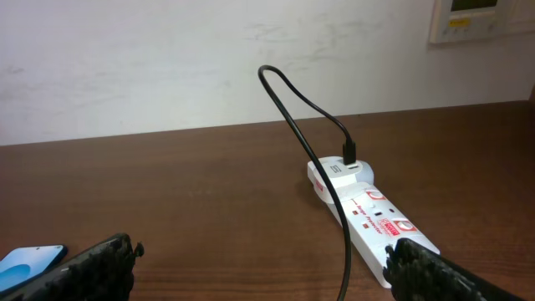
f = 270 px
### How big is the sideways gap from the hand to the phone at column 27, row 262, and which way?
280 millimetres left

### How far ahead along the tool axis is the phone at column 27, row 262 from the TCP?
158 millimetres

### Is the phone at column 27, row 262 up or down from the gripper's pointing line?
down

